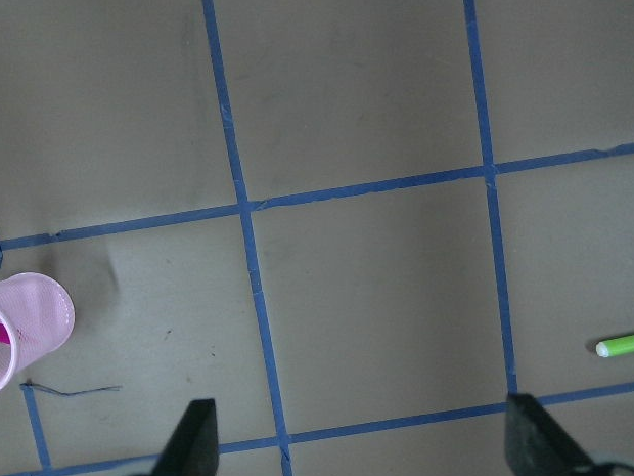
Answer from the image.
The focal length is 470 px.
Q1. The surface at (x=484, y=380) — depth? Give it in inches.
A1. 18.8in

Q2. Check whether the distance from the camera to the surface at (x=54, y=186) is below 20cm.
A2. nope

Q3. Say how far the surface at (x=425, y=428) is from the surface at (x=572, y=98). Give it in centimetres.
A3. 35.5cm

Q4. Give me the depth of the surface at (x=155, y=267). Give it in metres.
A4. 0.465m

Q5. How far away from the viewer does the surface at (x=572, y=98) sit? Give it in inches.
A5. 17.4in

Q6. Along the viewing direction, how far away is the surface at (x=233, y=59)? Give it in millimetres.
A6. 440mm

